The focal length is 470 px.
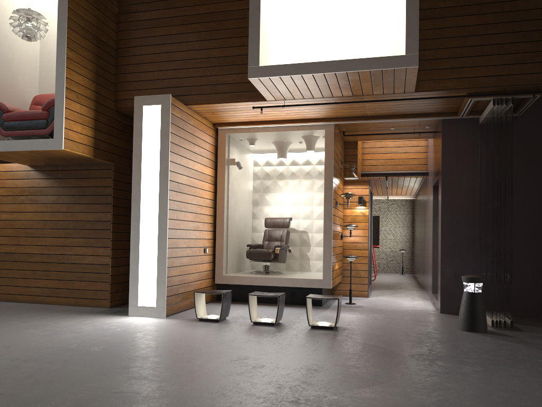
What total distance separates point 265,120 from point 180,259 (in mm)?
2703

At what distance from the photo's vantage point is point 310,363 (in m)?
4.18

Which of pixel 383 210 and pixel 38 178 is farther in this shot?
pixel 383 210

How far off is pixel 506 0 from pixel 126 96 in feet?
17.8

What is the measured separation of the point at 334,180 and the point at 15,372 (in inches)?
215

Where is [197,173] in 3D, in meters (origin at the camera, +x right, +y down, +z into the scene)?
(-1.16, -0.85, 7.42)

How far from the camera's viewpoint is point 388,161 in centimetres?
1048

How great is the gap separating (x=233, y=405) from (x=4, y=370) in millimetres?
2032

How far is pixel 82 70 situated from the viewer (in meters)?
6.49

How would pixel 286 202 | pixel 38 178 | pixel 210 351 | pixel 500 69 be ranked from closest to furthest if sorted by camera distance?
pixel 210 351
pixel 500 69
pixel 38 178
pixel 286 202

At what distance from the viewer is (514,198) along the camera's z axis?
7.10 meters

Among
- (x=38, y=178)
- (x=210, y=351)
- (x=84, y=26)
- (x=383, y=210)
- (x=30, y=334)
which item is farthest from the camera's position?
(x=383, y=210)

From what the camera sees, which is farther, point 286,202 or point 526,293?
point 286,202

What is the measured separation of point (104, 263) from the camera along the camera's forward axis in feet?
23.7

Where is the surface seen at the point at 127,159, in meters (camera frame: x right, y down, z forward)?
(-2.33, -1.10, 7.60)

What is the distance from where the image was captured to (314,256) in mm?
9372

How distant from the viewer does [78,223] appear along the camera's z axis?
24.1 ft

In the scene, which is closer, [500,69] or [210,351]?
[210,351]

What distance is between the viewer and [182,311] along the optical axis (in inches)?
275

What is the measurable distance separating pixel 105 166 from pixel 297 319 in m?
3.75

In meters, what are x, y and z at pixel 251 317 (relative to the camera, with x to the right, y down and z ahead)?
(-0.25, 1.17, 6.04)

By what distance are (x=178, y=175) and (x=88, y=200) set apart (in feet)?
5.45

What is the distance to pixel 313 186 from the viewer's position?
943cm
